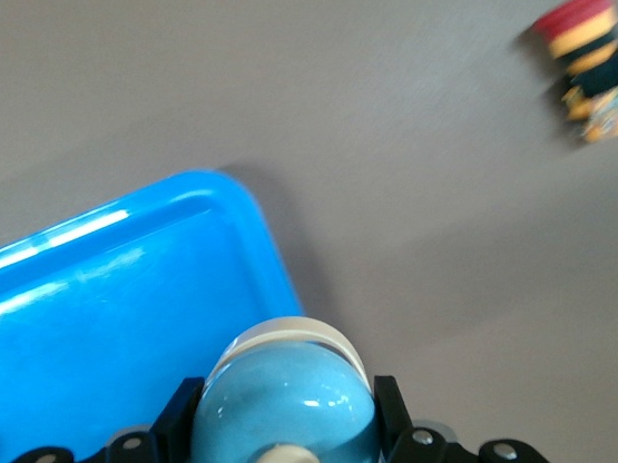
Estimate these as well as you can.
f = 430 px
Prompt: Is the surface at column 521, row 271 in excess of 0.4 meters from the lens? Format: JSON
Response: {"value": false}

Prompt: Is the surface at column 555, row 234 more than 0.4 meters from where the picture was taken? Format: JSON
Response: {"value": false}

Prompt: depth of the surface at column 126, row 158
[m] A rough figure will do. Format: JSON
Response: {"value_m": 0.27}

